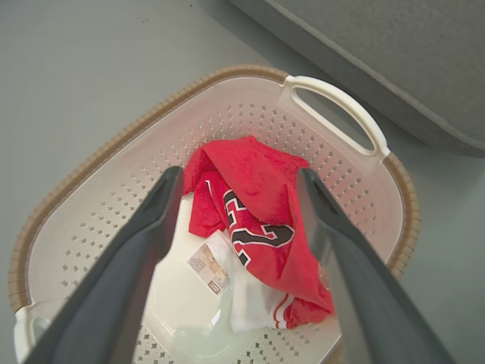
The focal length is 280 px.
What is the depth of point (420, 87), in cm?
28.8
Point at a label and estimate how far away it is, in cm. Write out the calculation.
Location: (209, 260)
Edges: (195, 252), (224, 285)
Size in the image = sqrt((224 - 195)^2 + (285 - 252)^2) = 44 px
Physical size: about 5.2 cm
Distance from the camera = focal length * physical size / size in the image = 280 * 5.2 / 44 = 33.1 cm
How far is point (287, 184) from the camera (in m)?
0.253
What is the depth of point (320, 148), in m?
0.300
